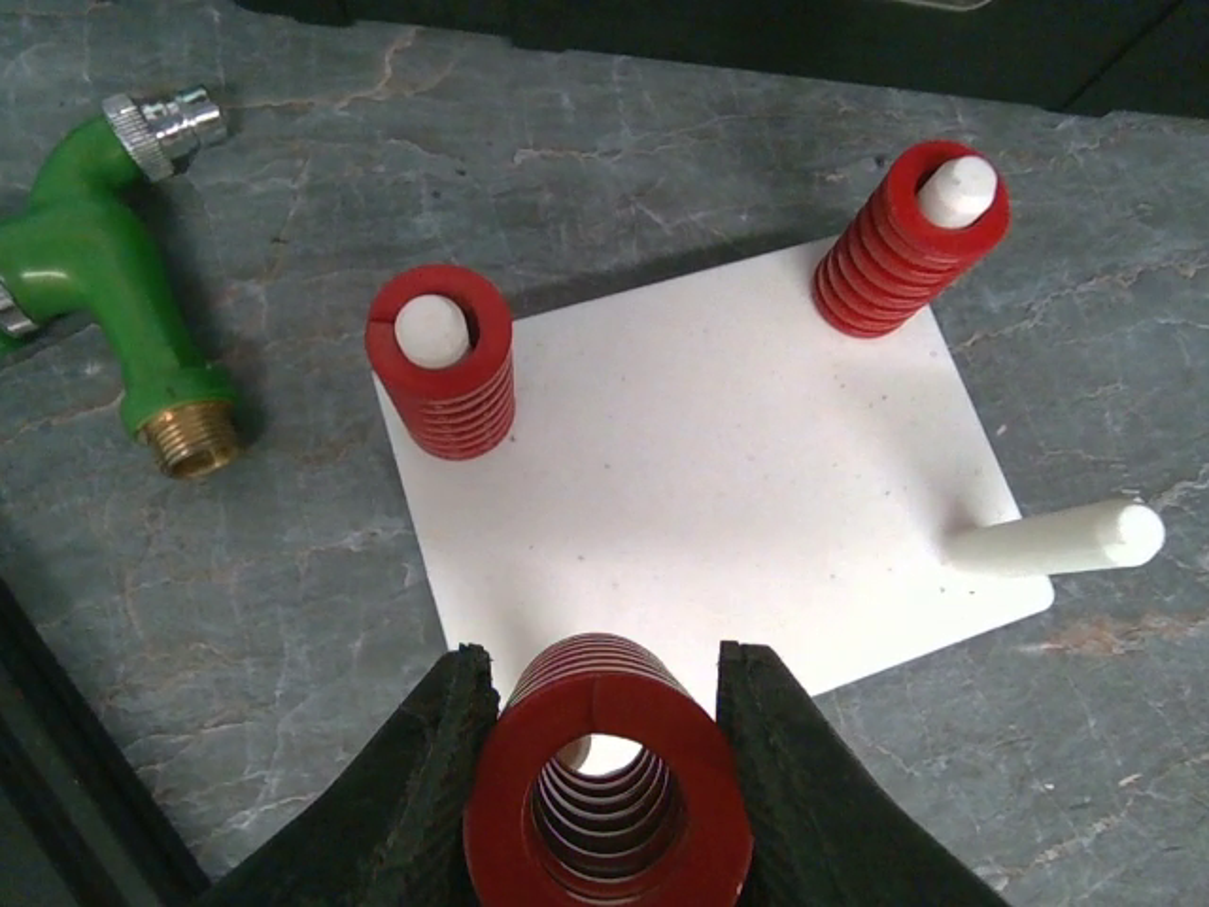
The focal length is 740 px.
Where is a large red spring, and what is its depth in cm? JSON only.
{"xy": [652, 832], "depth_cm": 8.8}
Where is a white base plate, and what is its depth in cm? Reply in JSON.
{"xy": [724, 467], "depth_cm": 20.2}
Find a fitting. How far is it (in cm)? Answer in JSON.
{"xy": [161, 133], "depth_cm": 21.1}
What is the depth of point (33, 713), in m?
0.177
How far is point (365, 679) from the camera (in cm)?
19.4
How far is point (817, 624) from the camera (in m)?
0.194
